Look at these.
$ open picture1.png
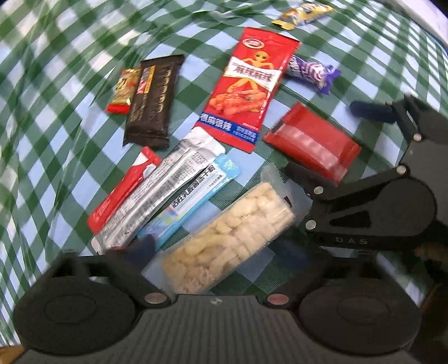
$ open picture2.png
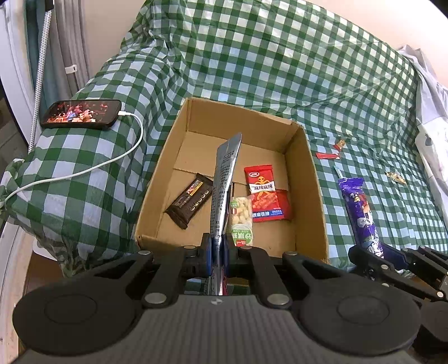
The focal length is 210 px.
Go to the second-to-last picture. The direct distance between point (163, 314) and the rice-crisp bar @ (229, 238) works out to 9.4 centimeters.
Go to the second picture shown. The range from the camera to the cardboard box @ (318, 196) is 33.4 centimeters.
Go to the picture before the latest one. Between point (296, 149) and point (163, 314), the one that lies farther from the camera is point (296, 149).
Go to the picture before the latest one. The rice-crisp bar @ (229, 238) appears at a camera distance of 14.2 centimeters.
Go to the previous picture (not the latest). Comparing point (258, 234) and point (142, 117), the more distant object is point (142, 117).
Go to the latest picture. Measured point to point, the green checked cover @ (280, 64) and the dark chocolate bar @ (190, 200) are 56.6 centimeters apart.
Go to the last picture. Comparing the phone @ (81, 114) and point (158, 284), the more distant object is the phone @ (81, 114).
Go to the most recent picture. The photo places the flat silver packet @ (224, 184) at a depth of 14.9 centimeters.
